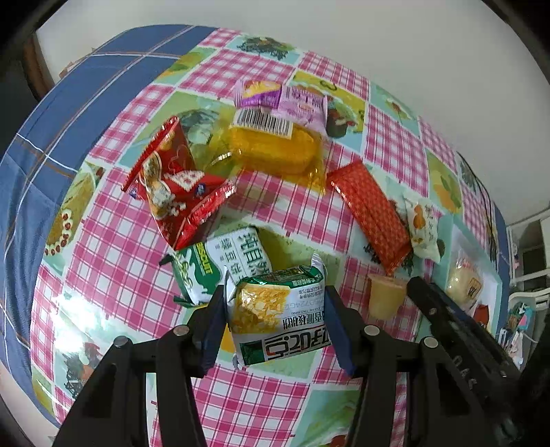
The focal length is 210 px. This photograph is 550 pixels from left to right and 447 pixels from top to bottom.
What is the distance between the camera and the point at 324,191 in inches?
7.20

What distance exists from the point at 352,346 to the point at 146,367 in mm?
82

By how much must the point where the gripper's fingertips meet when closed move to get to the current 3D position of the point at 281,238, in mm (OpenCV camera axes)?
(7, -33, 47)

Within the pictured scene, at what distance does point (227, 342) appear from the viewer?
0.147 metres

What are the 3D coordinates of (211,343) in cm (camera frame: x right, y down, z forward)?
(-2.6, 4.5, 7.8)

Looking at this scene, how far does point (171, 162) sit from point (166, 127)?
32 millimetres

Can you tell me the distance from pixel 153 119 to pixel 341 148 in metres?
0.214

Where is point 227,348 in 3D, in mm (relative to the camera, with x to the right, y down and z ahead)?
(-36, 87, 145)

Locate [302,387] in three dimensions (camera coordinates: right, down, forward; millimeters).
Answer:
(25, 131, 148)

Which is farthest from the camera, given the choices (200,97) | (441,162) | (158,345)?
(441,162)

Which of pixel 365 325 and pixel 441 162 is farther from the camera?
pixel 441 162

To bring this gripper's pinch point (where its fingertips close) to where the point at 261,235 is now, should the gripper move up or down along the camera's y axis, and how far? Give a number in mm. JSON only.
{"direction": "up", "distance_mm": 36}

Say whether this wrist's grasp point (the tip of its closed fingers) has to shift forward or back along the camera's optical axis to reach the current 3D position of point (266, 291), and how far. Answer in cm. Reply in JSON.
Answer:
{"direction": "back", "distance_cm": 2.8}

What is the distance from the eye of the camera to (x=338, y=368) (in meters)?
0.161

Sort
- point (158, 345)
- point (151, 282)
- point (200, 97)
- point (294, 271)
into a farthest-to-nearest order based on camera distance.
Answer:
point (200, 97)
point (151, 282)
point (294, 271)
point (158, 345)

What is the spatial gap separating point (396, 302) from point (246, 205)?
0.523ft

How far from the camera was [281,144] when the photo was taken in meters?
0.157

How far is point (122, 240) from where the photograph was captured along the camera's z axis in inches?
5.67

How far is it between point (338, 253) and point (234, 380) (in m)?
0.143

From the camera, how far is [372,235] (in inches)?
7.53

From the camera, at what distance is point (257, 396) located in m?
0.138

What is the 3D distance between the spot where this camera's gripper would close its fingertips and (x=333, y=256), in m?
0.080

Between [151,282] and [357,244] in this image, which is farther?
[357,244]

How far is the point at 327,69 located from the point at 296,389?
0.416m

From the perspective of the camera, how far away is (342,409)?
0.149m

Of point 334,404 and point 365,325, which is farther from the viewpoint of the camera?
point 334,404

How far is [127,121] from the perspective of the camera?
0.549ft
